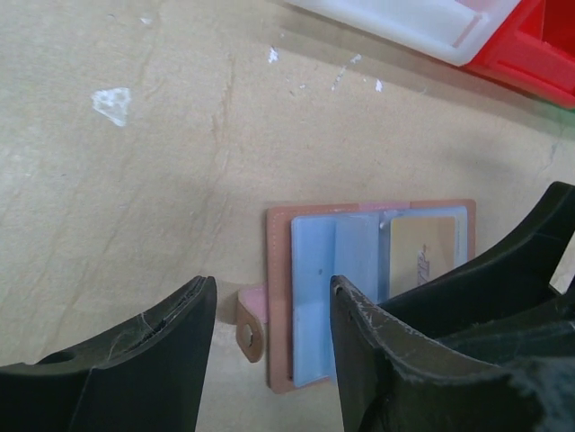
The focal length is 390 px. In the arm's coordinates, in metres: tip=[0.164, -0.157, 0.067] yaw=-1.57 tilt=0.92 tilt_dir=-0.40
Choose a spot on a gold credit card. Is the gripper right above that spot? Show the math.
Gold credit card: pixel (423, 257)
Where the gripper would land: (225, 267)
Gap right in the image: about 0.129 m
Gap up in the image: about 0.000 m
Image right, in the arm's axes = (cos(yaw), sin(yaw)) = (cos(-1.57), sin(-1.57)) = (0.001, -1.000)
Image up, in the arm's axes = (-sin(yaw), cos(yaw)) = (1.000, 0.001)
Move = gap right * image right + gap up * image up = 0.129 * (0.001, -1.000) + 0.000 * (1.000, 0.001) = (0.000, -0.129) m
Goal = tip + move = (0.164, -0.157) + (0.000, -0.129) = (0.164, -0.286) m
Length of the move = sqrt(0.000^2 + (-0.129)^2) = 0.129 m
Lined up (within 0.02 m)? 0.129 >= 0.02, so no
